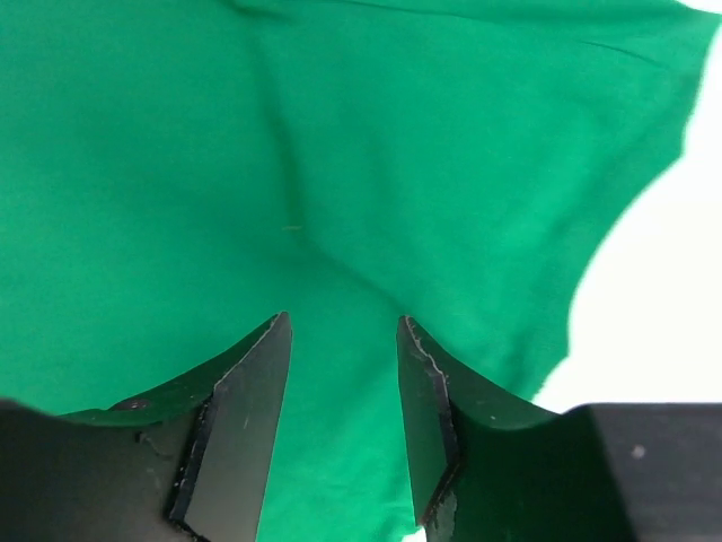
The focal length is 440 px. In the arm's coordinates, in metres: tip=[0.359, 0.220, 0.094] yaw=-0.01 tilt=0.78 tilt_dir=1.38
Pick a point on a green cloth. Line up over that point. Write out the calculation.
Green cloth: at (219, 164)
Where the gripper would land: (323, 294)
Gap right in the picture ≈ -0.048 m
Gap up in the picture ≈ 0.061 m
Picture right, in the arm's axes = (cos(yaw), sin(yaw)) = (cos(-0.01), sin(-0.01)) = (1.000, -0.010)
Picture up, in the arm's axes = (-sin(yaw), cos(yaw)) = (0.010, 1.000)
Move = gap right × picture right + gap up × picture up = -0.048 × (1.000, -0.010) + 0.061 × (0.010, 1.000) = (-0.047, 0.061) m
New position = tip + move = (0.359, 0.220) + (-0.047, 0.061) = (0.312, 0.281) m
Length of the move = √((-0.047)² + 0.061²) = 0.077 m
Already lined up (within 0.02 m)? 0.077 ≥ 0.02, so no
